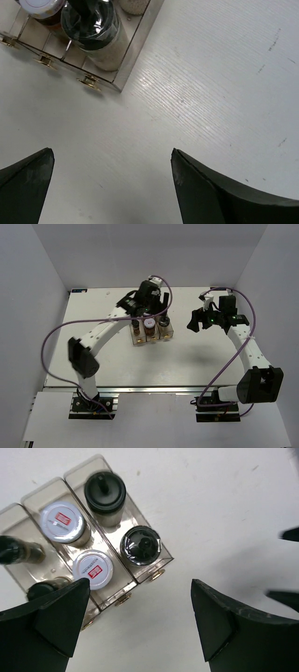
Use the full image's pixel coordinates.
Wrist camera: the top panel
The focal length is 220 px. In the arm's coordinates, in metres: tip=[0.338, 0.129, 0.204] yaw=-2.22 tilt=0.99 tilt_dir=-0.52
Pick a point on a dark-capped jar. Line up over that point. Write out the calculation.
Dark-capped jar: at (89, 18)
Where the gripper would land: (142, 151)
Offset right in the picture ~ -0.042 m
Offset up in the picture ~ 0.139 m
Picture right, in the arm's axes = (cos(yaw), sin(yaw)) = (cos(-2.22), sin(-2.22)) = (-0.605, -0.797)
Picture up, in the arm's axes = (-sin(yaw), cos(yaw)) = (0.797, -0.605)
Move = offset right * picture right + offset up * picture up = -0.042 * (-0.605, -0.797) + 0.139 * (0.797, -0.605) = (0.136, -0.051) m
Goal = tip + move = (0.338, 0.129) + (0.136, -0.051) = (0.474, 0.078) m
Distance to move = sqrt(0.136**2 + (-0.051)**2) = 0.145 m
Lined up before the move (within 0.02 m)? 0.145 >= 0.02, so no
